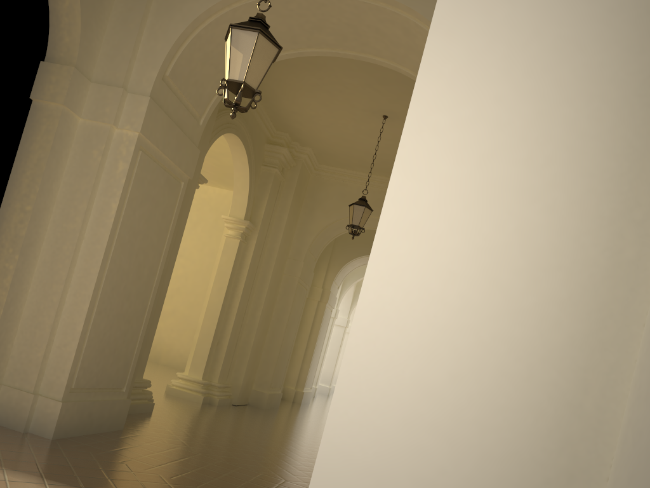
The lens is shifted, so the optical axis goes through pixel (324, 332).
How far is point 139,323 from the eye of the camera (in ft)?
24.3

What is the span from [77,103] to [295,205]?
8320 millimetres

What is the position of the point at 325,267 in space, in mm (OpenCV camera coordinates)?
(33, -2255, 19134)

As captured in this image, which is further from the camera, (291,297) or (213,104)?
(291,297)

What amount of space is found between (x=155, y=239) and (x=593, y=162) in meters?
6.81

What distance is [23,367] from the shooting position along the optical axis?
6.20 metres

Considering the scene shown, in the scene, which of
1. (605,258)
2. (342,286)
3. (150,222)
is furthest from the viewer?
(342,286)

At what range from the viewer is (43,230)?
626cm

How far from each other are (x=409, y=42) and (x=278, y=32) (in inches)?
67.7

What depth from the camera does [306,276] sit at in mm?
15289

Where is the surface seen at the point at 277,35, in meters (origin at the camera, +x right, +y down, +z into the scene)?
(-0.62, -3.81, 7.14)

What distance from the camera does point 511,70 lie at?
1158 millimetres

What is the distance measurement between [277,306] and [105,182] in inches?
335

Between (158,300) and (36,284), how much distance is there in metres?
3.06

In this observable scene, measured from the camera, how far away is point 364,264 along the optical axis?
66.3 feet

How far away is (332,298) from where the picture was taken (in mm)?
19633

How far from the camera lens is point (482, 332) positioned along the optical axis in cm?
112

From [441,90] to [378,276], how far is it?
419 mm

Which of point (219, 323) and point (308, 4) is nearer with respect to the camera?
point (308, 4)

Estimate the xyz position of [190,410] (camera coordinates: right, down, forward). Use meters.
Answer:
(-2.63, 1.53, 10.90)

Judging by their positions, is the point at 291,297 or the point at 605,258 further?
the point at 291,297

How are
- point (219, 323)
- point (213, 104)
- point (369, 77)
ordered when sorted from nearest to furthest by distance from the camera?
1. point (213, 104)
2. point (369, 77)
3. point (219, 323)

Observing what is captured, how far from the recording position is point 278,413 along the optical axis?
14.3 metres
